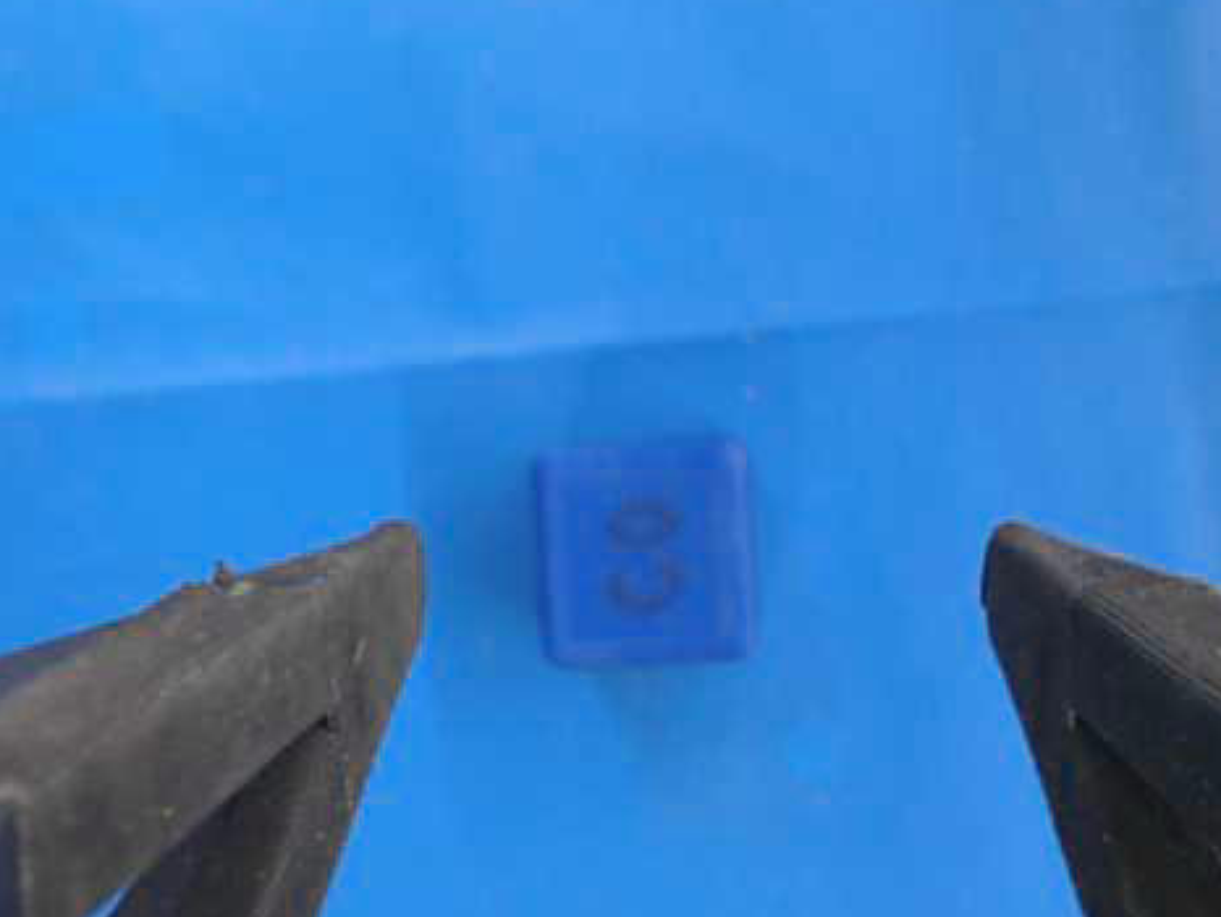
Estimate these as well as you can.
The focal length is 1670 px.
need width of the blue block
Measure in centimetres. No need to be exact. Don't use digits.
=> Four centimetres
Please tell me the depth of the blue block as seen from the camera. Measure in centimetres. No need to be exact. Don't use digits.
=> Thirty-one centimetres
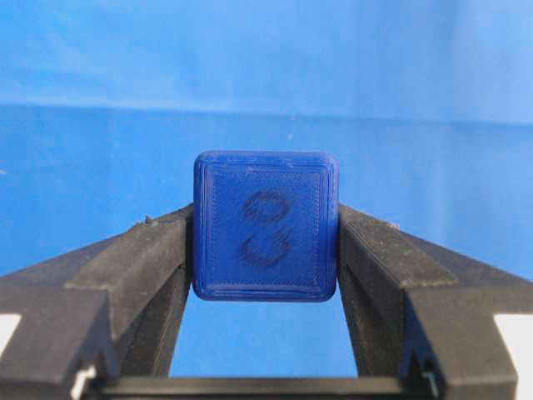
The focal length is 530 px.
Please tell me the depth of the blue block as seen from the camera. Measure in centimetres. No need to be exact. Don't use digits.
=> Fourteen centimetres
